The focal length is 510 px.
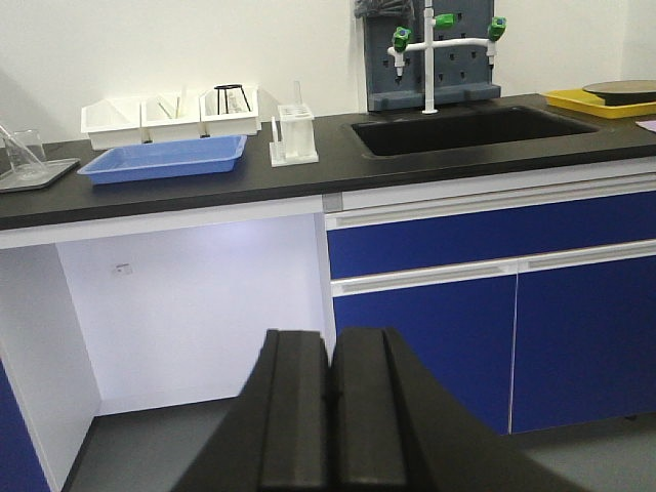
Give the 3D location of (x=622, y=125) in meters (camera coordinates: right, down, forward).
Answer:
(0.656, -0.235, 1.129)

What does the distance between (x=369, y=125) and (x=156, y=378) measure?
959mm

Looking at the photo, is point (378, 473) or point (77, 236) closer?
point (378, 473)

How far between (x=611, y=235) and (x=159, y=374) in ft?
4.031

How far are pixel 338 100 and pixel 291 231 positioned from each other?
506mm

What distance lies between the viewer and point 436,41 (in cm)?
155.0

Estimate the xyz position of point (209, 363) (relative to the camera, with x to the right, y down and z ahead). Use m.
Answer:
(-0.341, 0.387, 1.487)

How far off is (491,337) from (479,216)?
0.285 m

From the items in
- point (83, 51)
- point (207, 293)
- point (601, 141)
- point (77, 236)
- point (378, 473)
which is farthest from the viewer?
point (83, 51)

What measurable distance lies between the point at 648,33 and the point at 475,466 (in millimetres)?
1878

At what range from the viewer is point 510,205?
3.291 feet

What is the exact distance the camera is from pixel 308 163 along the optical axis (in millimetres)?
1063

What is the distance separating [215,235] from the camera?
1.351 m

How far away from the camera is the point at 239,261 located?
1.384m

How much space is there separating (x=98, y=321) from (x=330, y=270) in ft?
2.497

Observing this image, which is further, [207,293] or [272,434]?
[207,293]

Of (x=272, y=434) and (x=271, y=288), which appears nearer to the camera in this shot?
(x=272, y=434)

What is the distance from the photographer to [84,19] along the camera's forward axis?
1470 mm

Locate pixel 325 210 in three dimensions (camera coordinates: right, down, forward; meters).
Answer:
(-0.002, -0.039, 0.972)

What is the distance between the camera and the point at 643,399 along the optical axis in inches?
47.50

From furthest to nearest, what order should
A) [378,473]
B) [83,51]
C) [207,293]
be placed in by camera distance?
1. [83,51]
2. [207,293]
3. [378,473]

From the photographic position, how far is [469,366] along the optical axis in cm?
112.9

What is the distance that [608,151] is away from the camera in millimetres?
971
